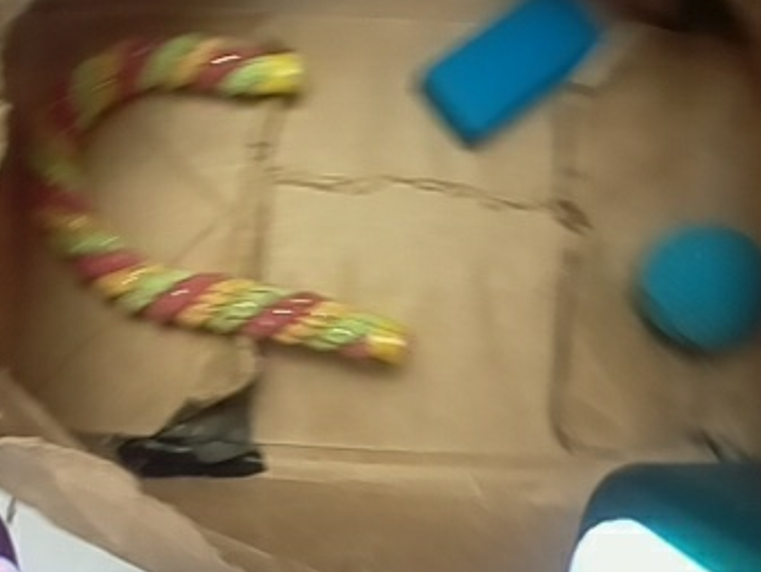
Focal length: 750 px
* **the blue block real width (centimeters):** 3
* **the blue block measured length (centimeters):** 7
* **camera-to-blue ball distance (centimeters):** 22
